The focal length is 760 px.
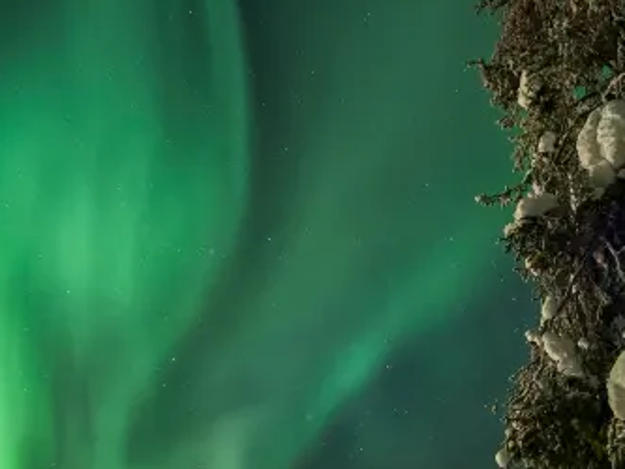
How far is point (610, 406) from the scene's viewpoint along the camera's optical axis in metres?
6.20

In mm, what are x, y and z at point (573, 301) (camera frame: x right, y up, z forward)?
(2838, -752, 8016)

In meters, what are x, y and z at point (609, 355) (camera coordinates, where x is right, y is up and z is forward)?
(3.02, -1.25, 7.39)

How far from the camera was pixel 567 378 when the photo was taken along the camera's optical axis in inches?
273

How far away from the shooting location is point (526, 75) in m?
8.83

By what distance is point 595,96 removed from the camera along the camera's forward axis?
27.0 feet

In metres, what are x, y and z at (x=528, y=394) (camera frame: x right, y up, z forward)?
(2.10, -1.57, 7.03)

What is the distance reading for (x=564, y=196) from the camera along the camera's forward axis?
8000 millimetres

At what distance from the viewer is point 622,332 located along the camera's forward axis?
7.93 m

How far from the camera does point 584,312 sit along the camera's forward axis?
7950 mm

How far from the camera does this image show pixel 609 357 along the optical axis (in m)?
7.35

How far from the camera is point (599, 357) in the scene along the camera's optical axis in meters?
7.28
